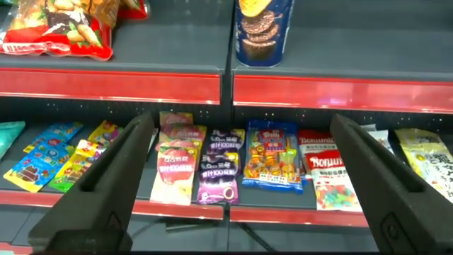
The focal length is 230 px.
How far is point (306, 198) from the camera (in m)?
0.618
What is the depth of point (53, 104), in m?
0.804
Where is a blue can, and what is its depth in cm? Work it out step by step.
Location: (263, 15)
Endpoints: (236, 33), (287, 33)
Size in pixels = 287 - 236 = 51 px
Actual size: about 6.3 cm
Distance = focal length * actual size / size in pixels = 230 * 6.3 / 51 = 28.4 cm
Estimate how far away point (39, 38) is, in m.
0.337
